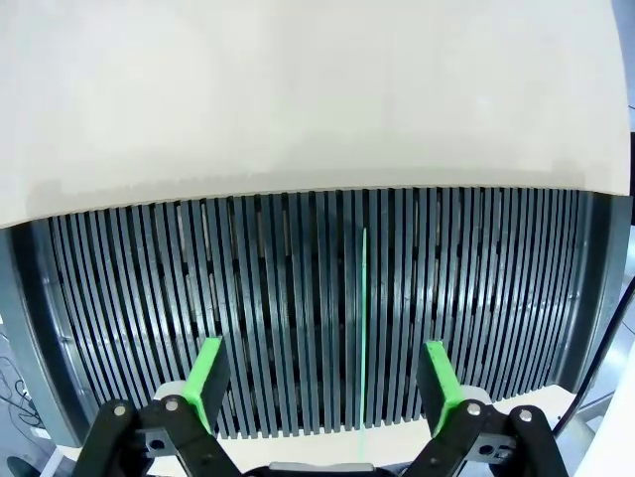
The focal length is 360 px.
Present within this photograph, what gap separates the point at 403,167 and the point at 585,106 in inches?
7.26

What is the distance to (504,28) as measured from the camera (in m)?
0.21

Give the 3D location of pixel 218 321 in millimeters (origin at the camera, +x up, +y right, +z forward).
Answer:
(-47, -66, 220)

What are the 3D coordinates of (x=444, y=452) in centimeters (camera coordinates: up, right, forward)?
(-5.2, 3.1, 7.6)

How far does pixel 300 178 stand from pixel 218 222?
0.185 ft

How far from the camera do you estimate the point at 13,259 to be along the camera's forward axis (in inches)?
6.62

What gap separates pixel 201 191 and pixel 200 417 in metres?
0.15

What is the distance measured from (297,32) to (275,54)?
20mm

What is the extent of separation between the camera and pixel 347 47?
0.661 ft

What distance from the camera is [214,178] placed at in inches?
8.36

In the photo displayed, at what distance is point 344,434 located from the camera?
0.887 feet

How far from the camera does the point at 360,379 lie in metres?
0.24

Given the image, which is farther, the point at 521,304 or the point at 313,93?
the point at 521,304

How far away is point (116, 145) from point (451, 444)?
0.24 metres

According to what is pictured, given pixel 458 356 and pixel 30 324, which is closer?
pixel 30 324

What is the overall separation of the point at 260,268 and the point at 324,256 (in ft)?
0.13

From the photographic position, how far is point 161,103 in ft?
0.65

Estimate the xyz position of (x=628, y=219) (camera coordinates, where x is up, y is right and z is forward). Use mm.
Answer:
(23, 247, 210)

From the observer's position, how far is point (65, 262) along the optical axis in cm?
19.6

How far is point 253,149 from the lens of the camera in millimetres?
211
